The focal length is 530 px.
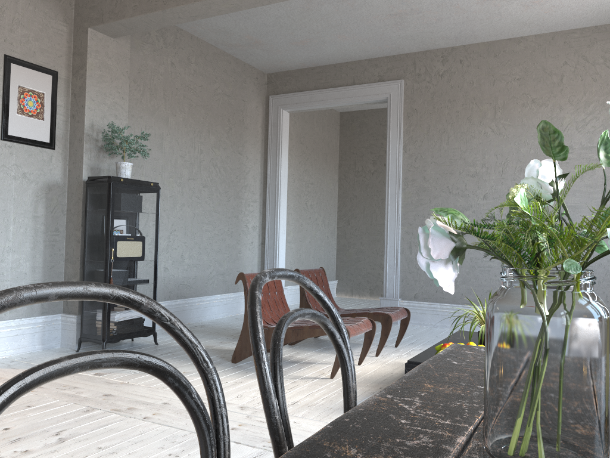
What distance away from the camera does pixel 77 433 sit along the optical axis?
258cm

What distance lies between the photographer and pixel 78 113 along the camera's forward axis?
460cm

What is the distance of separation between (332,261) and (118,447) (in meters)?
6.97

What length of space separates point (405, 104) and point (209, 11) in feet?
9.67

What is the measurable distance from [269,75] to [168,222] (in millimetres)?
2791

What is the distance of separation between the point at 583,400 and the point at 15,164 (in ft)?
15.3

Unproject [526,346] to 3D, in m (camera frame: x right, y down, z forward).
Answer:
(0.21, 0.12, 0.55)

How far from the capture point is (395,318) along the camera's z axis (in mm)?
4608

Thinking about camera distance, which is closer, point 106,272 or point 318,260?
point 106,272

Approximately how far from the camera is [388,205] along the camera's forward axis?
647 centimetres

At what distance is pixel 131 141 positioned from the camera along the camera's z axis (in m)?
4.50

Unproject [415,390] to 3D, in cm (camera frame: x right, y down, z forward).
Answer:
(15, 27, 89)

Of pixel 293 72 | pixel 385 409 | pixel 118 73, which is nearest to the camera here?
pixel 385 409

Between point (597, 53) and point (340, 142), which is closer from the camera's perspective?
point (597, 53)

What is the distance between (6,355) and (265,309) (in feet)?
6.77

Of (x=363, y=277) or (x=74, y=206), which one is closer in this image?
(x=74, y=206)

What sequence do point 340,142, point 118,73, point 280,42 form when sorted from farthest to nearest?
1. point 340,142
2. point 280,42
3. point 118,73

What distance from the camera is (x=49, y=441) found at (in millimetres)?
2479

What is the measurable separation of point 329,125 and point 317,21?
354cm

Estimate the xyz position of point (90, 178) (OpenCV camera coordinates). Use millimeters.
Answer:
(-1990, -427, 4421)

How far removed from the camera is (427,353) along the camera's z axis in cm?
329

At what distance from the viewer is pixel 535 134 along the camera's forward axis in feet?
18.9

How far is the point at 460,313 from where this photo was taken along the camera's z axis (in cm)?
603
